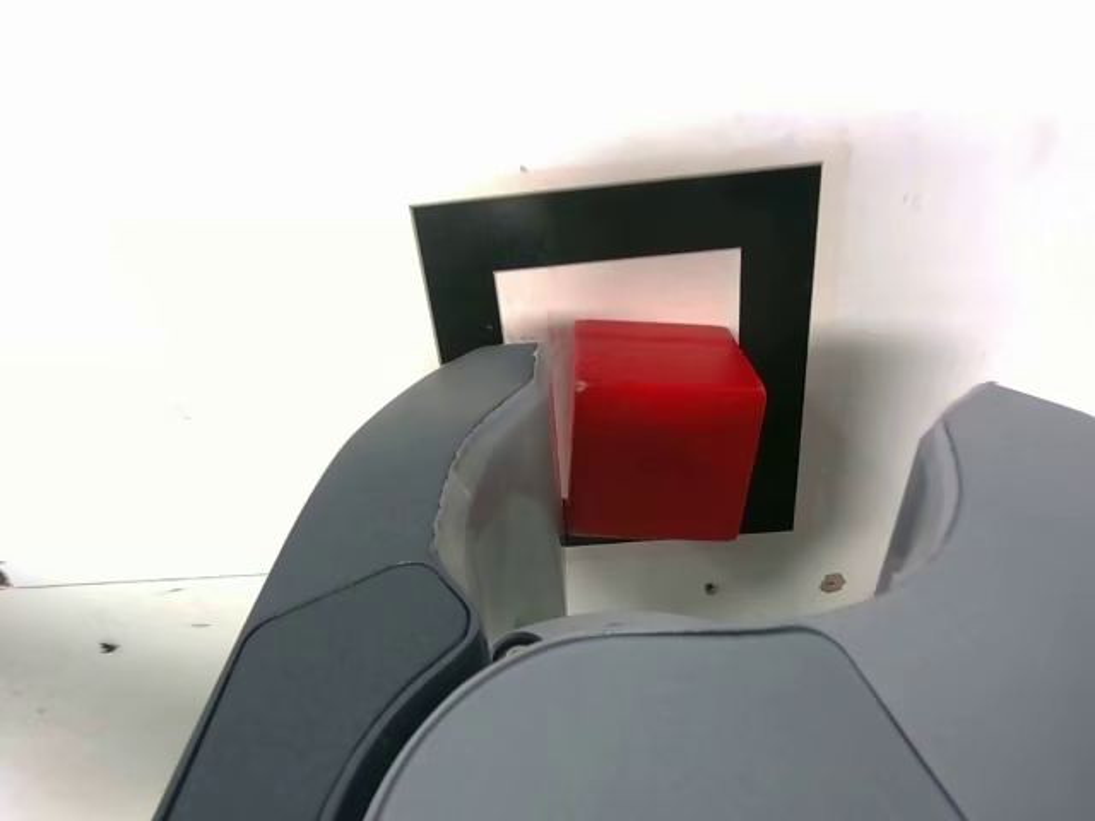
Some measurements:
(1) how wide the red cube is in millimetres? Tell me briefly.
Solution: 40 mm or so.
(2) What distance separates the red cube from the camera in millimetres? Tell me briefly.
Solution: The depth is 142 mm.
